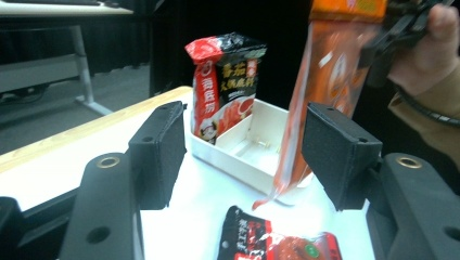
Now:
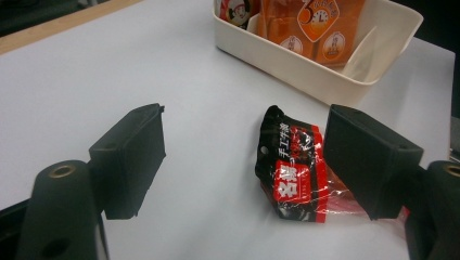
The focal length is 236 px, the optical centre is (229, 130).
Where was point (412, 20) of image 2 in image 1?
hidden
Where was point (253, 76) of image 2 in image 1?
[220, 178]
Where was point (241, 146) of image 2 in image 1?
[208, 241]
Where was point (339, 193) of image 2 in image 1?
out of view
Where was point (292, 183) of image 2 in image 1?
out of view
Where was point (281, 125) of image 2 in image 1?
[240, 221]
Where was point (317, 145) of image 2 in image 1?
[268, 238]
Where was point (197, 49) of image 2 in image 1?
hidden
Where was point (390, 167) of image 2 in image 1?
on the gripper
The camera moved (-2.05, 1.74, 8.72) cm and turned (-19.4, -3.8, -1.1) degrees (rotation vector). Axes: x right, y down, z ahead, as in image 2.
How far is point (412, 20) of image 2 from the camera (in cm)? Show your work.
Same point in image 1: hidden, so can't triangulate
Depth ≈ 28.9 cm
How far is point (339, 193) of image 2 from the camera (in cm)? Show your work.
Same point in image 1: out of view, so can't triangulate
Depth ≈ 20.7 cm
